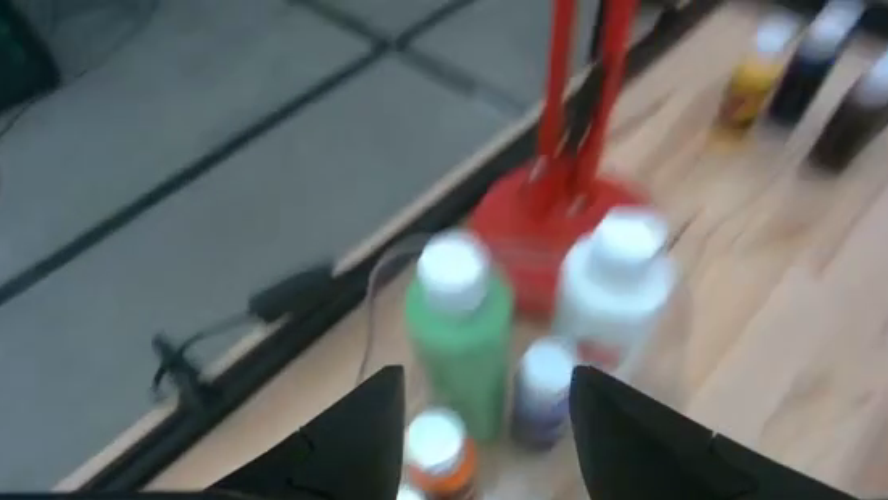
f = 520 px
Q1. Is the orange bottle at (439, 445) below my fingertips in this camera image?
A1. Yep.

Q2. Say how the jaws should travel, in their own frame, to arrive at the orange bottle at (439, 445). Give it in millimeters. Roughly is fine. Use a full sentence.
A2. The displacement from the fingertips to the orange bottle at (439, 445) in the end-effector frame is 16 mm to the left, 92 mm down and 105 mm forward.

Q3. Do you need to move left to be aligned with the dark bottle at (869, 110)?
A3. nope

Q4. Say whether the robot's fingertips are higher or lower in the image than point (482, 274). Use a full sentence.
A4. In the image, the robot's fingertips appear lower than point (482, 274).

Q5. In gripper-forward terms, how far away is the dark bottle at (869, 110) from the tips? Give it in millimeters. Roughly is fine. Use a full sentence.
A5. Counting only the direction the gripper points, the dark bottle at (869, 110) is ahead of the jaw tips by 320 mm.

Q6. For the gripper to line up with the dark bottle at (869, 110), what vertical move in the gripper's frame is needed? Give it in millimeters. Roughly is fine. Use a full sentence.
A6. The TCP, moving up or down in the tool frame to center on the dark bottle at (869, 110), needs to go 54 mm up.

